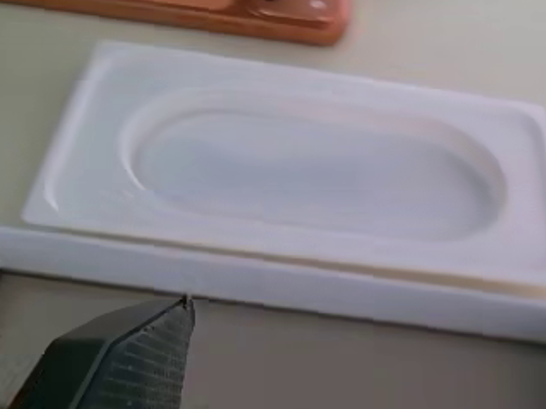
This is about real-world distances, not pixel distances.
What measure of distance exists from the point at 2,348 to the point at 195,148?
0.316 ft

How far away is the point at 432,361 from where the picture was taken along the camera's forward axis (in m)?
0.19

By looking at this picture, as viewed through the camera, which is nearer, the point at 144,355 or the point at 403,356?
the point at 144,355

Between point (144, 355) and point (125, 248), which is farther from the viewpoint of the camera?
point (125, 248)

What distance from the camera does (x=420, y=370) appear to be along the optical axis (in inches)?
7.56

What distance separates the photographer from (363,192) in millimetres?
243

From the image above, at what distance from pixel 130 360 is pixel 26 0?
0.845 ft

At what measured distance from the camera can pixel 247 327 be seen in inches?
7.95

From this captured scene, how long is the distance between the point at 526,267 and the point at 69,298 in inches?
5.72

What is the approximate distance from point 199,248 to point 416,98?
0.12m

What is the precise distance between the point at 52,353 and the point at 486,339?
0.511ft

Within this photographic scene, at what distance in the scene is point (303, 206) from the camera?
23.8cm

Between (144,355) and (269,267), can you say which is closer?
(144,355)

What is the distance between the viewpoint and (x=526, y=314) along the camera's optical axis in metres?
0.20

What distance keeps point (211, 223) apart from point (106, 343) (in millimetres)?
148

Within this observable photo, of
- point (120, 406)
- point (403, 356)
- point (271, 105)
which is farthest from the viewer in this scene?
point (271, 105)

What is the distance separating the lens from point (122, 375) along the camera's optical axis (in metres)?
0.08

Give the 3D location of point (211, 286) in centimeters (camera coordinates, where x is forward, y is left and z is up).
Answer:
(21.0, 1.8, -2.5)

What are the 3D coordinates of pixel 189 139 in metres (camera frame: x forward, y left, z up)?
(0.254, 0.030, 0.023)

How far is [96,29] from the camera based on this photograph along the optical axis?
0.973 ft

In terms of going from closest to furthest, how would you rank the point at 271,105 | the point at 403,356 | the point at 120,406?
the point at 120,406, the point at 403,356, the point at 271,105

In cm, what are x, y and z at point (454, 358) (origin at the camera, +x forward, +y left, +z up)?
(19.5, -5.4, -4.6)

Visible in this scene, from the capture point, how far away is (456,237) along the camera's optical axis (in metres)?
0.23
